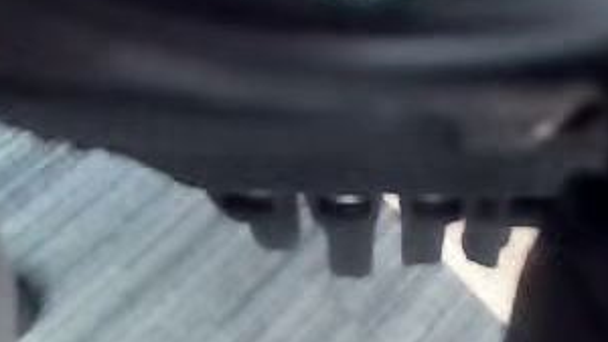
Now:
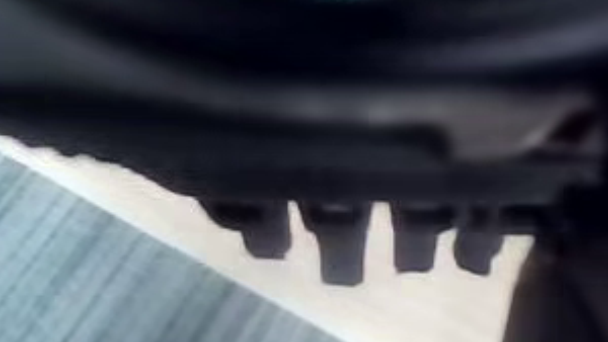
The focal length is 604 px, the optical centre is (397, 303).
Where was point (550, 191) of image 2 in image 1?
on the gripper
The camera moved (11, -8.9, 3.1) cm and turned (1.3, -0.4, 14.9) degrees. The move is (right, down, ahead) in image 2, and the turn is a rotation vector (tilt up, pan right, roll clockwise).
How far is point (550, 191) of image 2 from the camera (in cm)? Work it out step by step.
Match in image 1: it moves with the camera, so can't triangulate
Estimated depth ≈ 5.5 cm
